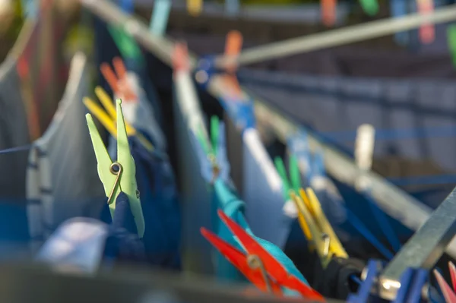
Query: From this vantage point, how far off is the yellow clothespin at (319, 226)? Answer in a sentence.
Result: The camera depth at the yellow clothespin at (319, 226) is 530 mm.
Query: Please tell me the depth of the surface at (125, 28) as seen from the camera. Answer in a sentence.
Result: The estimated depth of the surface at (125, 28) from the camera is 984 mm.
Query: distance from camera to the blue clothespin at (302, 151)? Answer in a sentence.
Result: From the lens, the blue clothespin at (302, 151) is about 732 mm away.
